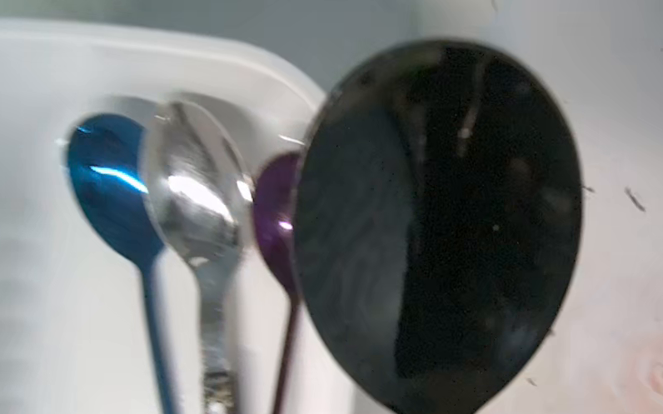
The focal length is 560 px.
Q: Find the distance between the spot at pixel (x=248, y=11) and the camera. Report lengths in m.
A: ~0.249 m
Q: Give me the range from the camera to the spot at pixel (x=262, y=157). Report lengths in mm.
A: ~224 mm
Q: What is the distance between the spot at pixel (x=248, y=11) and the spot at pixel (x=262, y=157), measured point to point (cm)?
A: ~6.5 cm
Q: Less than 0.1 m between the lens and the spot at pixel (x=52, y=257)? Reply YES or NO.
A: NO
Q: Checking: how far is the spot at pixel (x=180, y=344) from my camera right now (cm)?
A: ~24.9 cm
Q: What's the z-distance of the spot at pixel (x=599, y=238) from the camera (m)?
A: ~0.212 m
